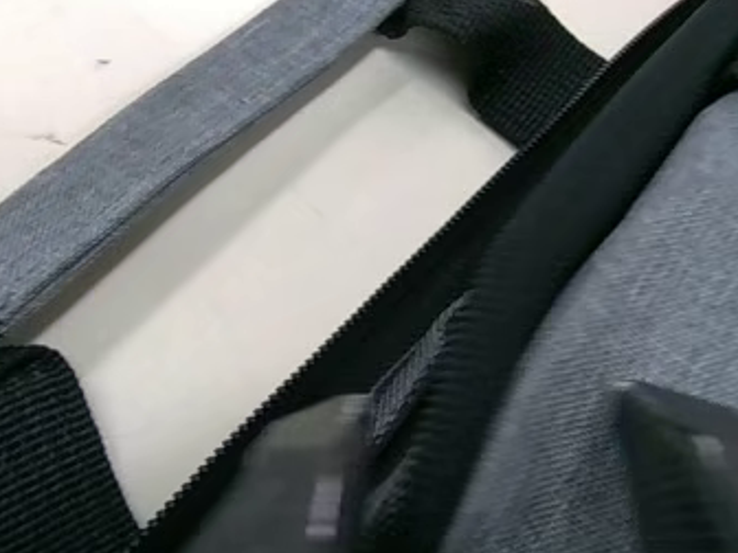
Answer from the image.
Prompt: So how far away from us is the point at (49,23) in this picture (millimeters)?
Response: 150 mm

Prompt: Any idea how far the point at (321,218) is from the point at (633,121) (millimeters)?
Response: 55 mm

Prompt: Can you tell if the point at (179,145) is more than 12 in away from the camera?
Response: No

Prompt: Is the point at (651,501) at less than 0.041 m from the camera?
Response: No

